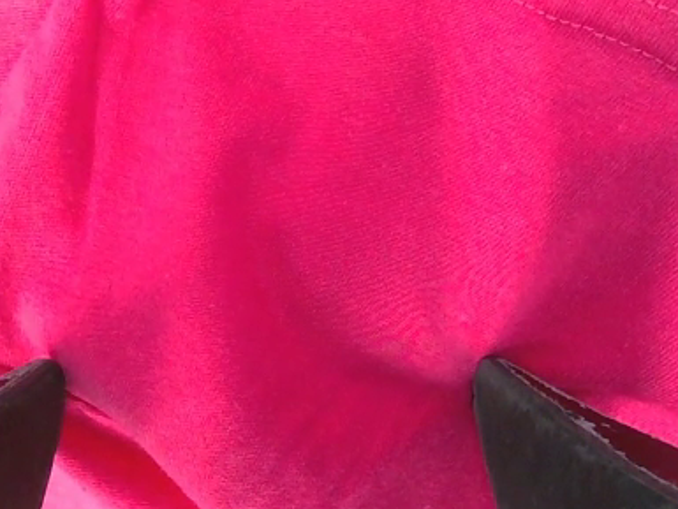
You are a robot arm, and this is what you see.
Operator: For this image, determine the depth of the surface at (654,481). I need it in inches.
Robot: about 3.4 inches
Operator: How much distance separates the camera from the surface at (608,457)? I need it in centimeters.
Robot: about 9.5 centimeters
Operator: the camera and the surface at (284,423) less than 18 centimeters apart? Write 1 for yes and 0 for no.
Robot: 1
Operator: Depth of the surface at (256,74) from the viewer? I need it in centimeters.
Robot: about 13.1 centimeters
